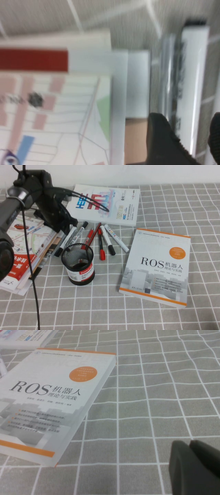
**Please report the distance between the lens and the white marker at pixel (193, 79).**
The camera is 14.4cm from the white marker at pixel (193, 79).

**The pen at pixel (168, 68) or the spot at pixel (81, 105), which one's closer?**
The closer one is the spot at pixel (81, 105).

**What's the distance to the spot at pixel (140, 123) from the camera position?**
That's 15.4cm.

